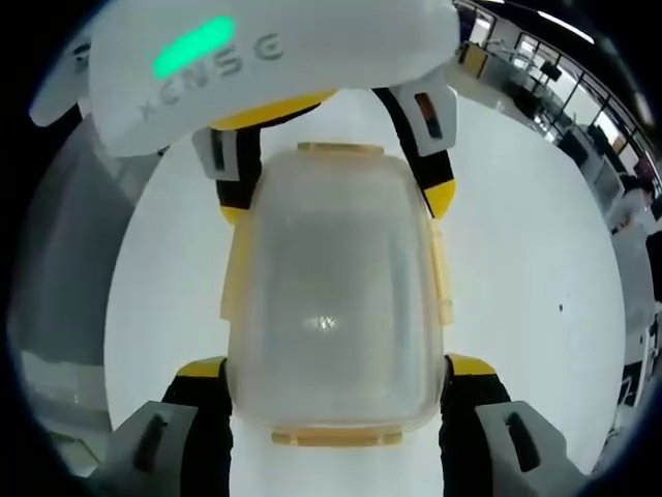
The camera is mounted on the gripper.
Guess how far the spot at pixel (x=316, y=123) is from the lens.
(1) 26 cm
(2) 42 cm
(3) 69 cm
(1)
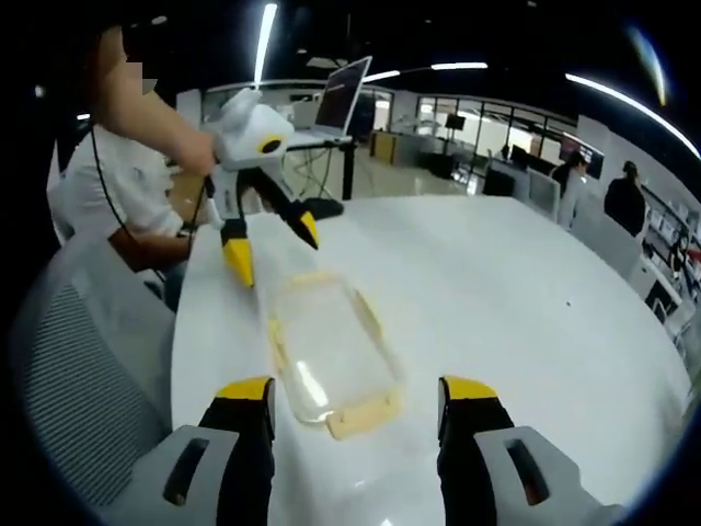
Guess how far the spot at pixel (x=390, y=110) is from the lens.
(1) 764 cm
(2) 455 cm
(2)
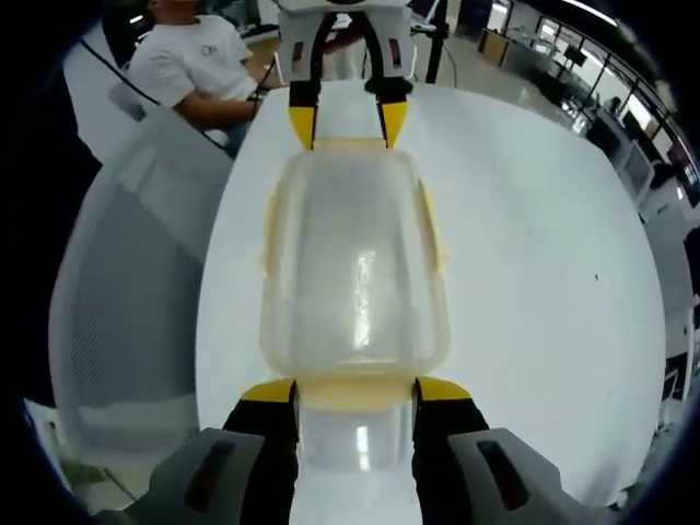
Guess how far the spot at pixel (x=450, y=375) is from the lens.
(1) 20 cm
(2) 14 cm
(1)
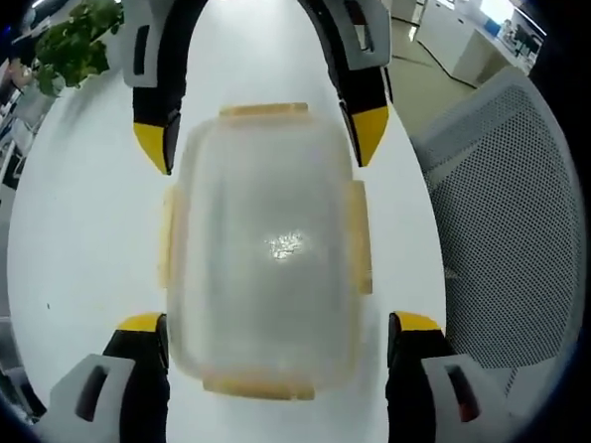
Guess how far the spot at pixel (x=322, y=56) is from the lens.
(1) 80 cm
(2) 25 cm
(3) 44 cm
(4) 14 cm
(2)
